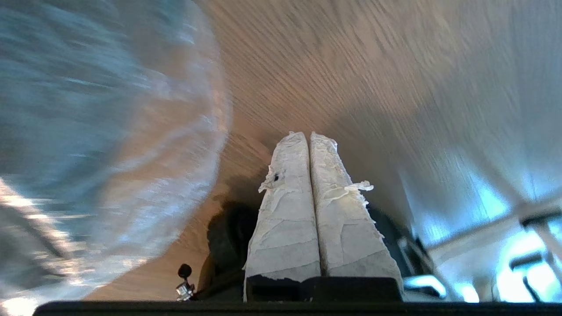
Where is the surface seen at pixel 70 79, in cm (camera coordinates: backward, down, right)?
(-39.4, -11.1, -29.7)

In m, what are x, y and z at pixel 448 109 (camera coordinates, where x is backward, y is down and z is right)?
(-0.517, -0.091, 0.304)

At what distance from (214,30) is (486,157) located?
2.044 feet

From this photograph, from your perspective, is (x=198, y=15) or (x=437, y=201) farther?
(x=437, y=201)

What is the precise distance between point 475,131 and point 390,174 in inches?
7.23

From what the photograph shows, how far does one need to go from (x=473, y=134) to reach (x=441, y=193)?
0.629ft

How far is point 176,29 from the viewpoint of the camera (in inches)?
14.42

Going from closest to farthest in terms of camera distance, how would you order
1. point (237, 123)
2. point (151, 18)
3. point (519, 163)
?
point (151, 18), point (237, 123), point (519, 163)

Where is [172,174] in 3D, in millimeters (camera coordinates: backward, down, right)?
(-542, 30, -210)

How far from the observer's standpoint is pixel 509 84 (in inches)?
19.45

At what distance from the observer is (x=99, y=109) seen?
0.43 meters

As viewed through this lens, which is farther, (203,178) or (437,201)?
(437,201)

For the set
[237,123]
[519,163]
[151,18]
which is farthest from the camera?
[519,163]

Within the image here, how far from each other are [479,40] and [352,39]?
201 millimetres

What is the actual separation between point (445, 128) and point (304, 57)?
33.1 cm

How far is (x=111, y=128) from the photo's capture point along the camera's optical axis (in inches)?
17.95

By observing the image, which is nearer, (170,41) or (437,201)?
(170,41)

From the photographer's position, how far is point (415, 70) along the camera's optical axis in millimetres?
450

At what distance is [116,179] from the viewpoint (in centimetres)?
53.3

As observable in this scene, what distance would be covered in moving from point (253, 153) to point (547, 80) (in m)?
0.54

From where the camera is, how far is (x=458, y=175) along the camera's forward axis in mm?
661

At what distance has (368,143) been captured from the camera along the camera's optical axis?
0.55 m

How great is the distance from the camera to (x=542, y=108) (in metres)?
0.54
